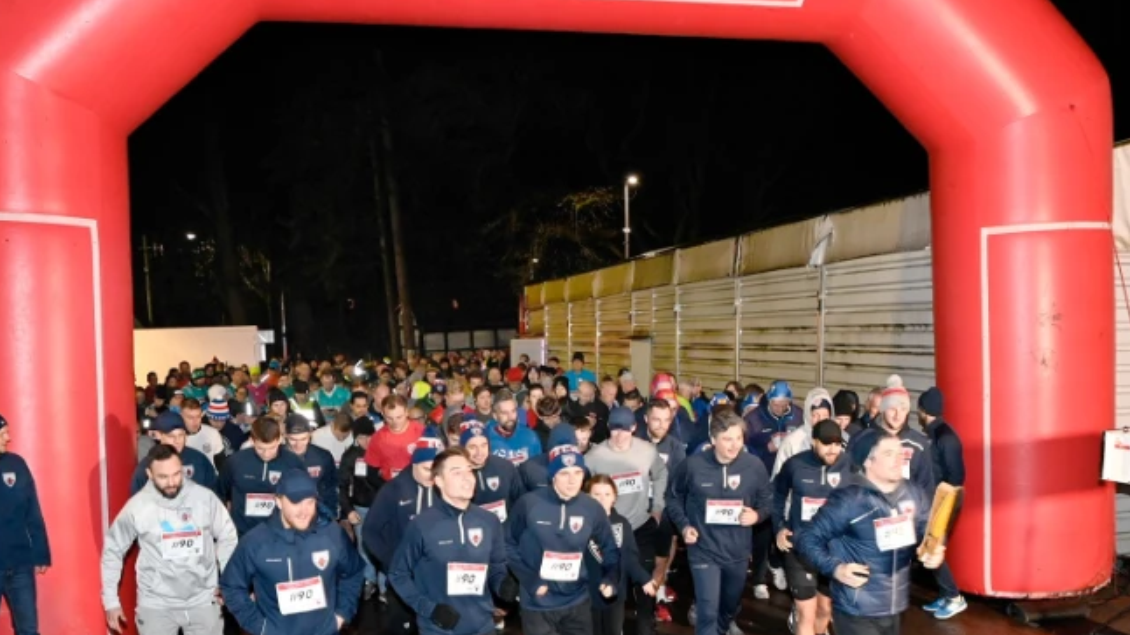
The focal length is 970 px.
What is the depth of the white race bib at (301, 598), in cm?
531.2
